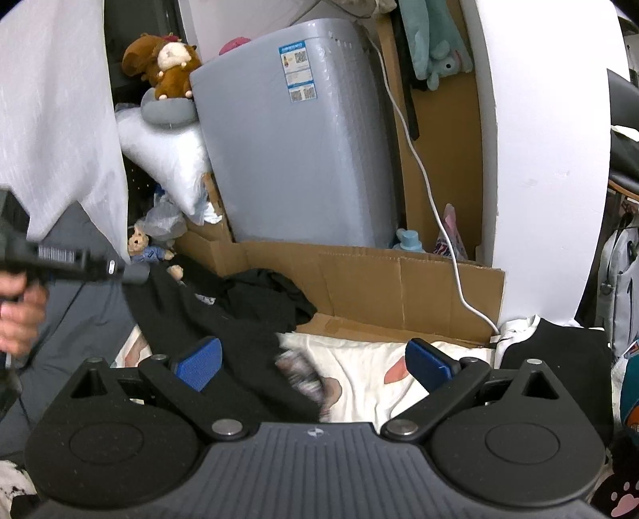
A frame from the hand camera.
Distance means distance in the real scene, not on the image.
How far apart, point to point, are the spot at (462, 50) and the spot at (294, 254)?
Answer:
70.2 cm.
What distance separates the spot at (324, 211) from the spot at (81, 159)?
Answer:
81.6 cm.
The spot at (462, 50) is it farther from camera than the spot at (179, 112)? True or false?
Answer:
False.
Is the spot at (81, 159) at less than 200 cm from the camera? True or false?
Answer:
True.
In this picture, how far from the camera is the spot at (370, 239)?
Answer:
78.0 cm.
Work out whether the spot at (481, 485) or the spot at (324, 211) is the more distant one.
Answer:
The spot at (324, 211).
